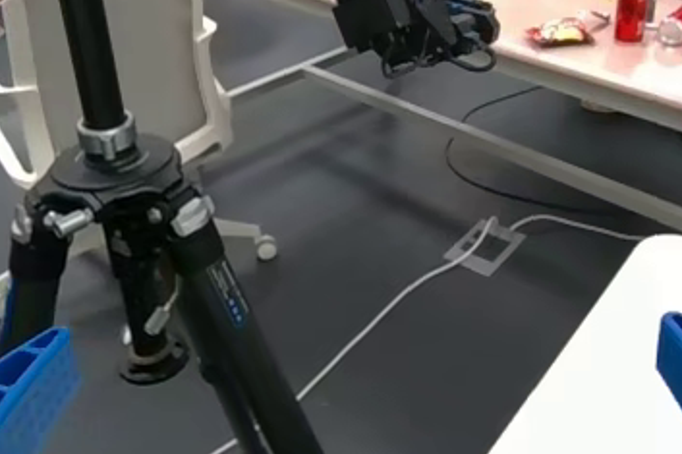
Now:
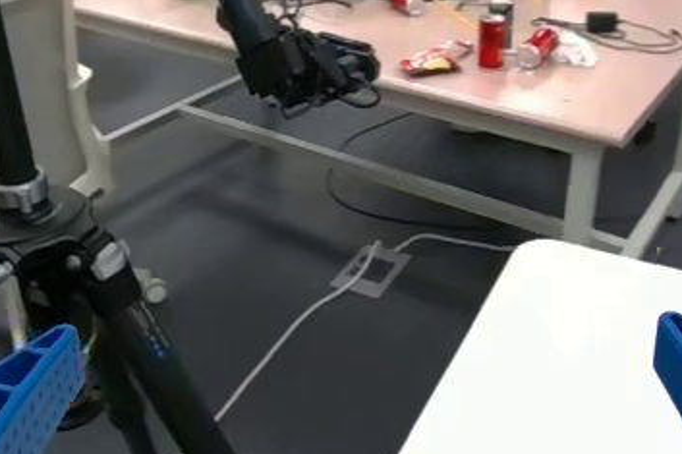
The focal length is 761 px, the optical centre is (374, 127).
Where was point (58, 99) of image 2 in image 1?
[183, 50]
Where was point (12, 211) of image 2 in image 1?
[97, 157]
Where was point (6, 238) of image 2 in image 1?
[90, 184]
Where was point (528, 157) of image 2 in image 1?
[663, 142]
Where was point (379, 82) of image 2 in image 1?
[498, 46]
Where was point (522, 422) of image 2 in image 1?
[628, 445]
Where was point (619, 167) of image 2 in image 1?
out of view
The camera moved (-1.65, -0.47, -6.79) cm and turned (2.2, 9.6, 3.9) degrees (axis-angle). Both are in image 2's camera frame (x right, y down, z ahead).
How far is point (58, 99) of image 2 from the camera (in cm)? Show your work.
Same point in image 1: (183, 50)
Lens distortion: small
Corrected for the turn = (183, 50) rotated by (-2.2, -9.6, -3.9) degrees = (37, 94)
Shift in x = 37 - 58 = -21 px
Pixels from centre = 37 - 374 = -337 px
Depth = (focal length * move right - pixels from centre * move ahead) / shift = (761 * (-1.65) - (-337) * (-6.79)) / (-21) = (-1255.65 - 2288.23) / (-21) = -3543.88 / (-21) = 168.8 cm
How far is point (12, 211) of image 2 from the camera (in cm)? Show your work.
Same point in image 1: (97, 157)
Lens distortion: small
Corrected for the turn = (97, 157) rotated by (-2.2, -9.6, -3.9) degrees = (-55, 215)
Shift in x = -55 - 12 = -67 px
Pixels from centre = -55 - 374 = -429 px
Depth = (focal length * move right - pixels from centre * move ahead) / shift = (761 * (-1.65) - (-429) * (-6.79)) / (-67) = (-1255.65 - 2912.91) / (-67) = -4168.56 / (-67) = 62.2 cm
